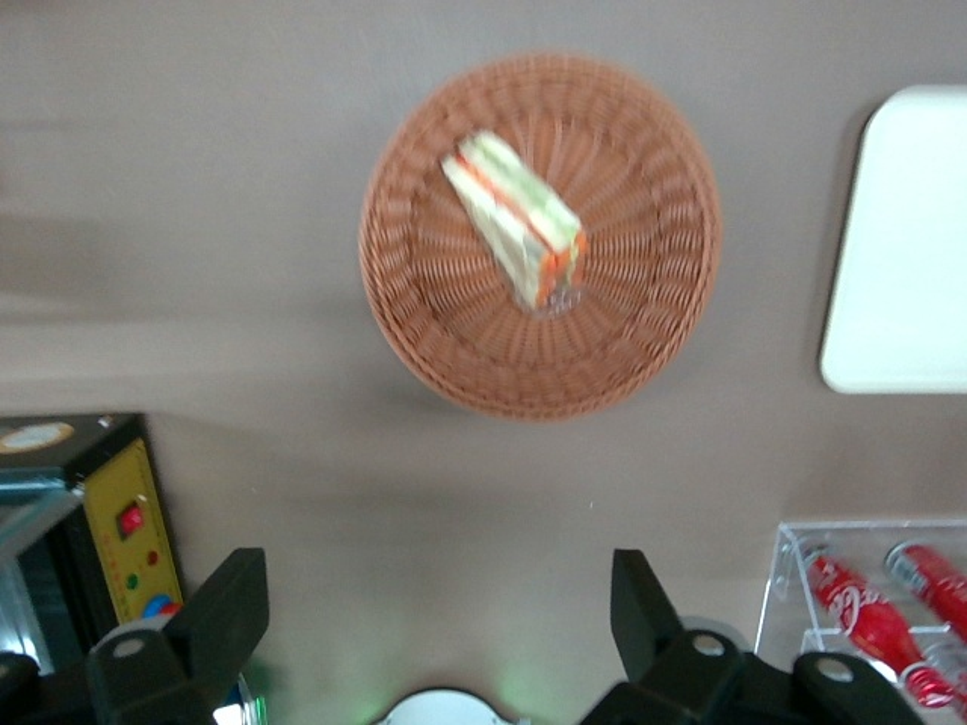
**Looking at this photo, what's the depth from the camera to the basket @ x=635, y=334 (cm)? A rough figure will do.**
roughly 53 centimeters

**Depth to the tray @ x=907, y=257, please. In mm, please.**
roughly 531 millimeters

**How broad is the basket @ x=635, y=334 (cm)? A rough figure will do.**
roughly 29 centimeters

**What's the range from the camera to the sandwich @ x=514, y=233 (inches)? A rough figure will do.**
roughly 16 inches

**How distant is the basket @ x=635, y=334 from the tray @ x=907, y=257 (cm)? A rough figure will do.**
roughly 26 centimeters

